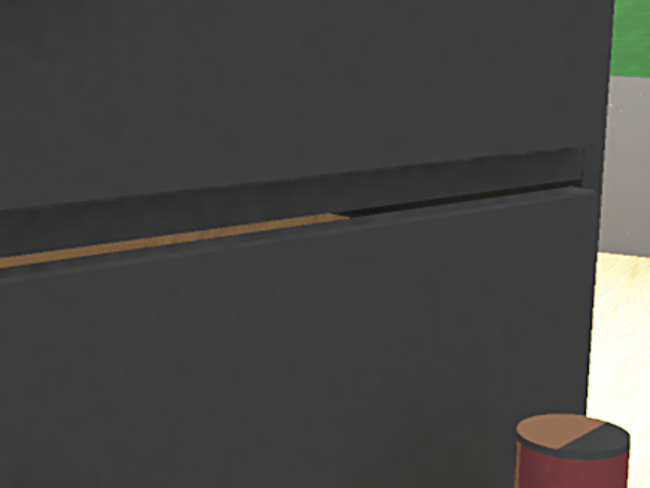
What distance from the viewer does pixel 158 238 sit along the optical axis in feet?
2.017

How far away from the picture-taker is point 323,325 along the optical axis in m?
0.362

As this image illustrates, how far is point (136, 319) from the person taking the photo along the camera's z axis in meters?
0.319

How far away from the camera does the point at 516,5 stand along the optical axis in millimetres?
396

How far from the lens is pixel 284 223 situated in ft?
1.791

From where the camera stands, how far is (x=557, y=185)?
0.460 metres
